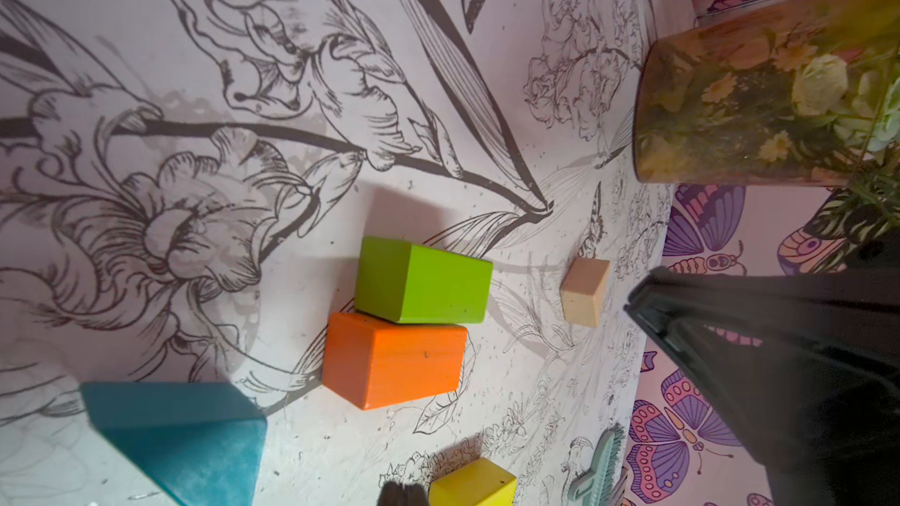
Looking at the frame, which way is the yellow block located at (473, 494) from the orange block located at (388, 363), up or down?
[A] up
[B] down
=> B
Down or up in the picture: which way must the orange block located at (388, 363) go to end up at the green block located at (420, 283)?
[A] down
[B] up
=> B
When the yellow block located at (473, 494) is moved over to the green block located at (420, 283), does it end up farther from the camera or closer to it?
[A] closer
[B] farther
=> A
If someone dragged the teal triangle to the green block located at (420, 283), would that drag bring the object closer to the camera or farther from it?
[A] farther
[B] closer
=> A
Relative to the photo, should the green block located at (420, 283) be pushed down or up so it arrives at the teal triangle?
[A] down
[B] up
=> A
Identify the direction, left or right, in which the teal triangle must move to be horizontally centred in the picture.
[A] right
[B] left
=> A
Choose farther or closer: relative to the camera, which way must the yellow block located at (473, 494) move to reach the orange block located at (388, 363)?
[A] farther
[B] closer
=> B
Which horizontal direction does the teal triangle take toward the orange block located at (388, 363) in this image, right or left?
[A] left
[B] right
=> B
